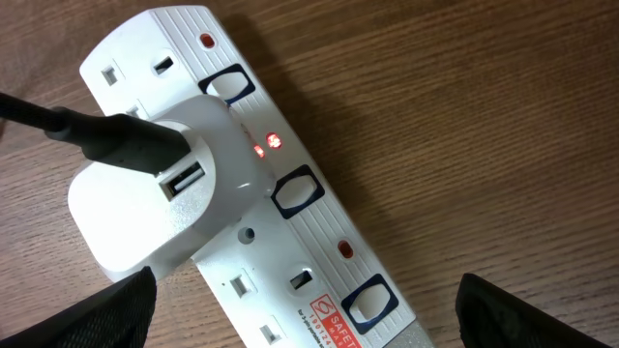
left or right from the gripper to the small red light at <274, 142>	Left.
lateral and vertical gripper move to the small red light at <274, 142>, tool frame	0.01 m to the left; 0.03 m up.
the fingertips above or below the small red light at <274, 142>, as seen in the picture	Below.
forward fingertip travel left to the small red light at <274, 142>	0.05 m.
